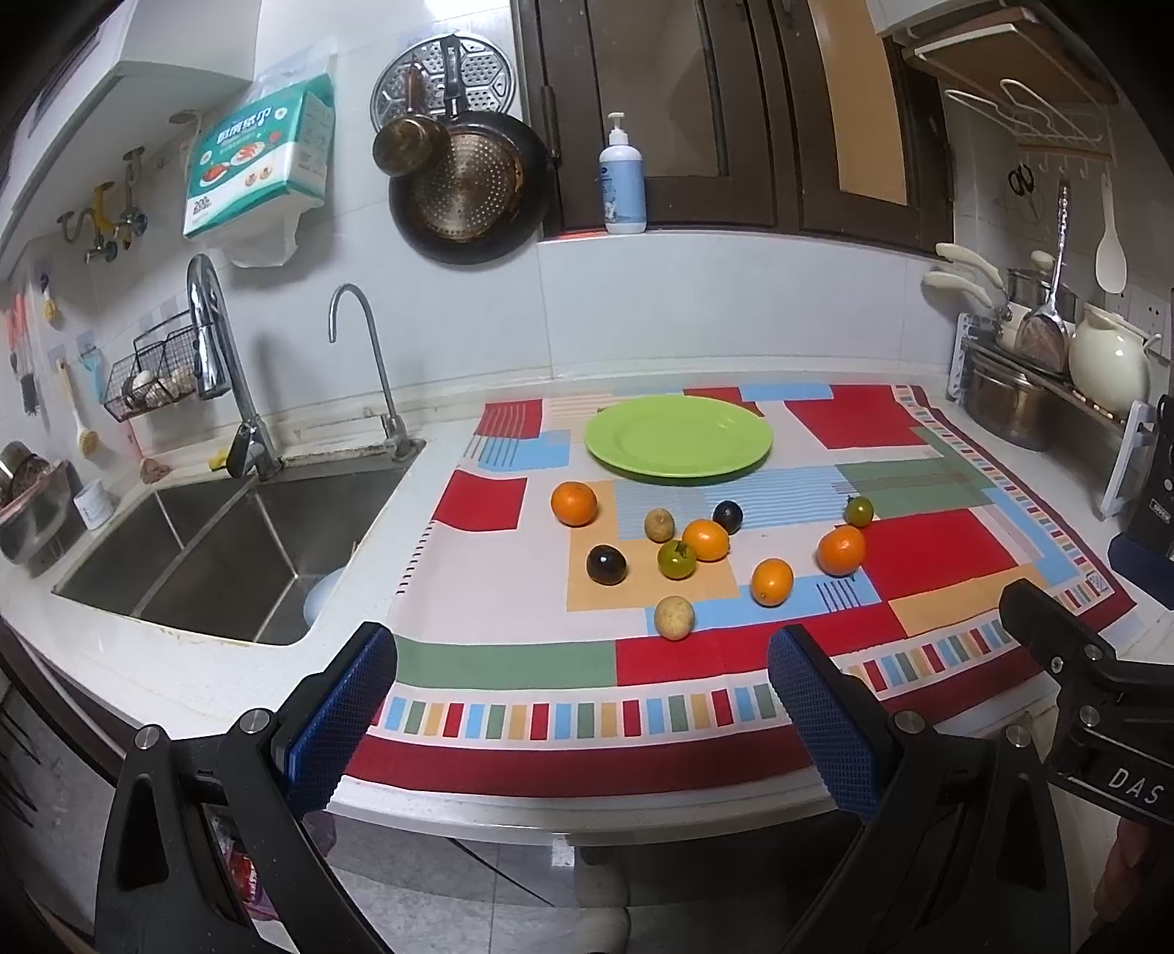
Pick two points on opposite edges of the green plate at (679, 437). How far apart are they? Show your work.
Actual span ≈ 21.8 cm
Opposite edges: (583, 437), (773, 437)
Span in pixels = 773 - 583 = 190 px
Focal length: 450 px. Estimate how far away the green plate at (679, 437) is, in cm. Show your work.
Distance = focal length · actual span / span in pixels = 450 · 21.8 / 190 = 51.6 cm
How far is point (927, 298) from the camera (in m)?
0.535
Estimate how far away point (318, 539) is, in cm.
64.6
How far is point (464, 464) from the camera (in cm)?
49.5
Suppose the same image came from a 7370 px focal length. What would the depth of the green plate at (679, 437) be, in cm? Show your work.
Distance = focal length · actual span / span in pixels = 7370 · 21.8 / 190 = 845.6 cm
